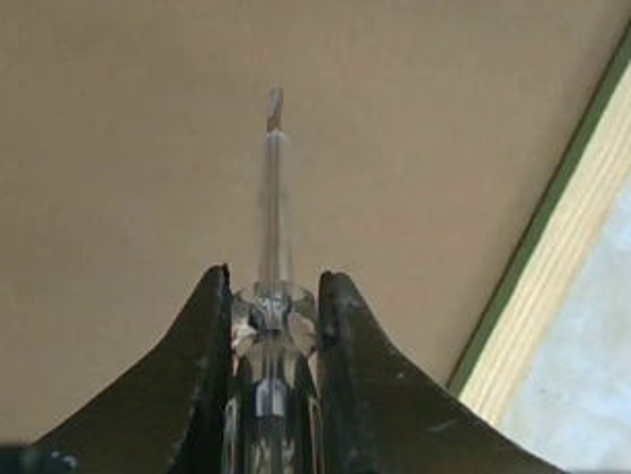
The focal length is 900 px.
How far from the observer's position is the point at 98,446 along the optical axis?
0.08 meters

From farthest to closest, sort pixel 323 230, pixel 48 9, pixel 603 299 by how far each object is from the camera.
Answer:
1. pixel 603 299
2. pixel 323 230
3. pixel 48 9

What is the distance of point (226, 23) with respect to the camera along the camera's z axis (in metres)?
0.24

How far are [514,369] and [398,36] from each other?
11.4cm

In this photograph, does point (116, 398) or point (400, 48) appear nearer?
point (116, 398)

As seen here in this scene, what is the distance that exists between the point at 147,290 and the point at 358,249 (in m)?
0.07

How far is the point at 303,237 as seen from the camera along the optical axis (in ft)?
0.87

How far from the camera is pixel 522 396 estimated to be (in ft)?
0.98

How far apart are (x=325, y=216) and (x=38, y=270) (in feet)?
0.29

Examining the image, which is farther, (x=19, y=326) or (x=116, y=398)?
(x=19, y=326)

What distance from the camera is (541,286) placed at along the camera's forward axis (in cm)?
27.8

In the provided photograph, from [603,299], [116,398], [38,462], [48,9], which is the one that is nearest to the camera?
[38,462]

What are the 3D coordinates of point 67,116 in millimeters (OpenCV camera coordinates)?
(-71, -34, 251)

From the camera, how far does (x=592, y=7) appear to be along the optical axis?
24.8 centimetres

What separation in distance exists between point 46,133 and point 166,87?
0.123 feet

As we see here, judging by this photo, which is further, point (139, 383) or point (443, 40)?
point (443, 40)

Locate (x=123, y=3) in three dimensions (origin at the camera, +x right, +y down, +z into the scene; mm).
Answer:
(-53, -65, 241)

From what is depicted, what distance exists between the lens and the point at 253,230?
0.867ft

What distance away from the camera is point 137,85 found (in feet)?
0.82

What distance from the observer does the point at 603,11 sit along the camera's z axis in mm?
248

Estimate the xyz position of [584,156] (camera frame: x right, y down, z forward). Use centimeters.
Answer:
(7.8, -2.4, 26.3)

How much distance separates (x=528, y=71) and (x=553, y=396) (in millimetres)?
110

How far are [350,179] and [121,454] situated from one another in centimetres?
18.9
